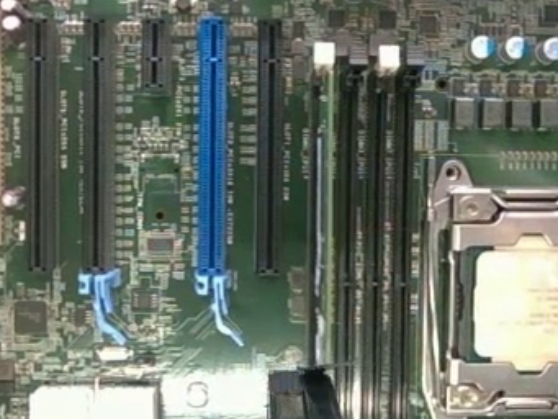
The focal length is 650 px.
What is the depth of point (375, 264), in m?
0.236
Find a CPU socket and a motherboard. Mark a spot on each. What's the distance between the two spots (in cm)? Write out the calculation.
CPU socket: at (526, 303), depth ≈ 23.2 cm
Motherboard: at (210, 167), depth ≈ 23.0 cm
Difference across the image ≈ 12.4 cm
Depth difference = 23.2 - 23.0 = 0.2 cm
Total distance = √(difference across the image² + depth difference²) = √(12.4² + 0.2²) = 12.4 cm
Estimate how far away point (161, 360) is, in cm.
23.7
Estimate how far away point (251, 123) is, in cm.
23.5
